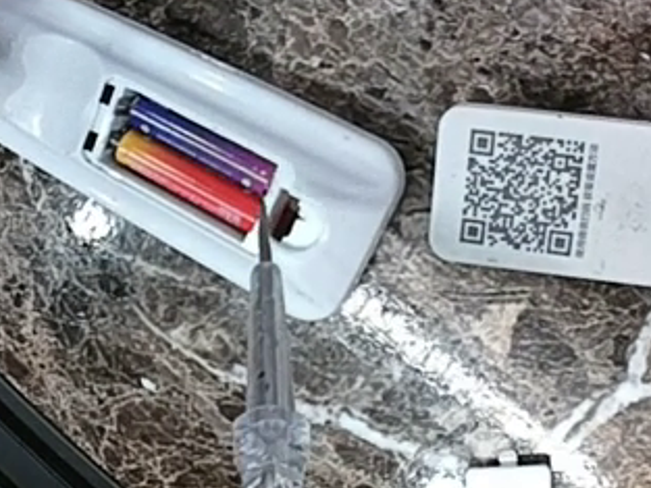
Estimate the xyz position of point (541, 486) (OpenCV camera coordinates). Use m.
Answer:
(0.060, 0.067, 0.182)

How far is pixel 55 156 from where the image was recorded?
7.30 inches

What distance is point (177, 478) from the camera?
0.721 ft

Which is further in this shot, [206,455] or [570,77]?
[206,455]

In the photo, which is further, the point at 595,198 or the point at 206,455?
the point at 206,455

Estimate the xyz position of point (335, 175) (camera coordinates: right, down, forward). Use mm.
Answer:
(2, -16, 165)

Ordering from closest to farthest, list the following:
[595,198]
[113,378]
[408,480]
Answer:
[595,198], [408,480], [113,378]

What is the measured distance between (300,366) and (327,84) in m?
0.08

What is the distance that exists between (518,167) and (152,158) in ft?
0.29

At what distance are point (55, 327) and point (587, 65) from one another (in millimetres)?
178

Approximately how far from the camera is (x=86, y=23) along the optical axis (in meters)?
0.17

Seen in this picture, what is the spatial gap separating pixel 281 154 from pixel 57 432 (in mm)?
137

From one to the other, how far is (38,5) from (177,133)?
56 millimetres

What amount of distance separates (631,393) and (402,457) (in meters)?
0.07

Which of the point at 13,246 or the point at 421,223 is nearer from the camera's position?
the point at 421,223

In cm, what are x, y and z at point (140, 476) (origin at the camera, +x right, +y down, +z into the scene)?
(-6.1, 7.8, 22.4)

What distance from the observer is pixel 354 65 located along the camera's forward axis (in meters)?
0.18

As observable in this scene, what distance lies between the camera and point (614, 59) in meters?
0.16

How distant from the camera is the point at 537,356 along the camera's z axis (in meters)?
0.18

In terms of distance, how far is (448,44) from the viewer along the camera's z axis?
16.9 cm

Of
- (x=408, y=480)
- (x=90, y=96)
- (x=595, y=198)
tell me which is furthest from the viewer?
(x=408, y=480)

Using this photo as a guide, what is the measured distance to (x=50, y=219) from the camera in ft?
0.70

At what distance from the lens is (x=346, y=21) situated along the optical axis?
0.17 m
